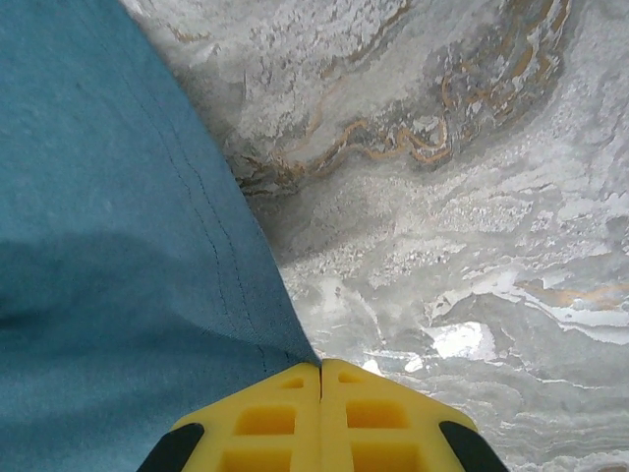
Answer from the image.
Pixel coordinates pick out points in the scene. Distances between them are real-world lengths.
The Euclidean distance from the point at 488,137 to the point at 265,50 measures 10.7 centimetres.
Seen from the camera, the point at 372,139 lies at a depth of 17.4 centimetres.
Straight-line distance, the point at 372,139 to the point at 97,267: 13.6 centimetres.
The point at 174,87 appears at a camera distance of 17.4 centimetres.
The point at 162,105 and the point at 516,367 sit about 21.0 centimetres from each other.
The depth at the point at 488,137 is 17.1 centimetres.
